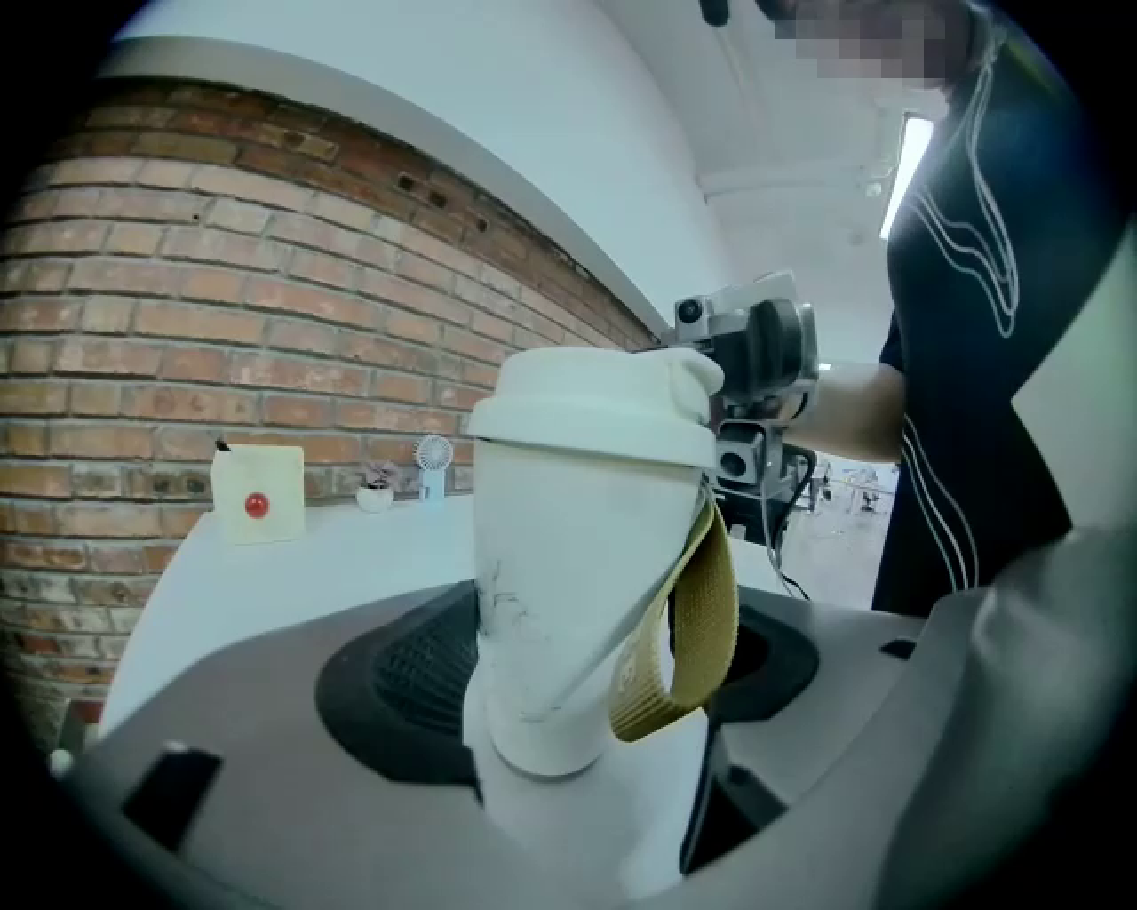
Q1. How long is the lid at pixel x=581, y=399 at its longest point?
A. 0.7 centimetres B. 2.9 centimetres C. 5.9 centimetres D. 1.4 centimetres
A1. C.

